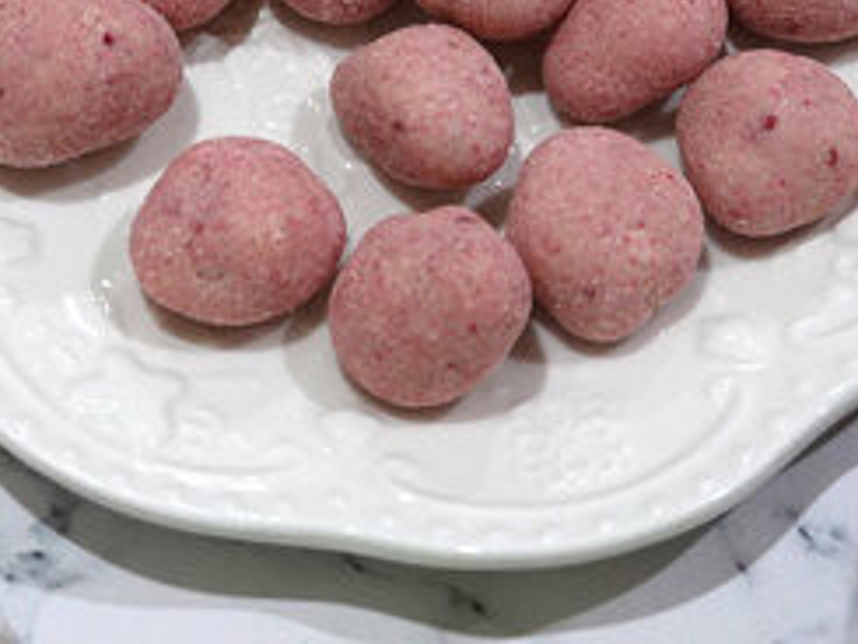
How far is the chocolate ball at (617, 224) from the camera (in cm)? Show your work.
Opposite edges: (605, 129), (605, 347)
Physical size: about 3.0 cm
Size in pixels = 347 - 129 = 218 px
Focal length: about 3200 px
Depth = focal length * physical size / size in pixels = 3200 * 3.0 / 218 = 44.0 cm
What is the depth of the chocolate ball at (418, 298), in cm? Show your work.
Opposite edges: (433, 208), (432, 414)
Physical size: about 2.8 cm
Size in pixels = sqrt((433 - 432)^2 + (414 - 208)^2) = 206 px
Depth = focal length * physical size / size in pixels = 3200 * 2.8 / 206 = 43.5 cm
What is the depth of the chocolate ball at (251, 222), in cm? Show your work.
Opposite edges: (128, 235), (347, 233)
Physical size: about 3.0 cm
Size in pixels = sqrt((347 - 128)^2 + (235 - 233)^2) = 219 px
Depth = focal length * physical size / size in pixels = 3200 * 3.0 / 219 = 43.8 cm
